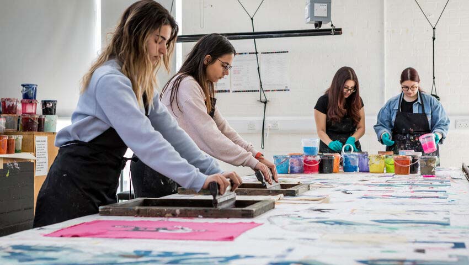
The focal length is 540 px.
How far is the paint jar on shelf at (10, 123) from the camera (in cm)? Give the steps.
Endpoints: (0, 123), (17, 123)
Real span ≈ 14.4 cm
Apparent span = 17 - 0 = 17 px
Distance from the camera = focal length * real span / apparent span = 540 * 14.4 / 17 = 457.4 cm
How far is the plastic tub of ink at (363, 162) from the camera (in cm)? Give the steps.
Endpoints: (363, 151), (364, 172)
Real span ≈ 13.4 cm
Apparent span = sqrt((364 - 363)^2 + (172 - 151)^2) = 21 px
Distance from the camera = focal length * real span / apparent span = 540 * 13.4 / 21 = 344.6 cm
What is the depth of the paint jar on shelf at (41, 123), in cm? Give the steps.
Endpoints: (41, 114), (40, 131)
Real span ≈ 14.1 cm
Apparent span = sqrt((41 - 40)^2 + (131 - 114)^2) = 17 px
Distance from the camera = focal length * real span / apparent span = 540 * 14.1 / 17 = 447.9 cm
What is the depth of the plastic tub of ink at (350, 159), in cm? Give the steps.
Endpoints: (348, 144), (351, 172)
Real span ≈ 18.4 cm
Apparent span = sqrt((351 - 348)^2 + (172 - 144)^2) = 28 px
Distance from the camera = focal length * real span / apparent span = 540 * 18.4 / 28 = 354.9 cm
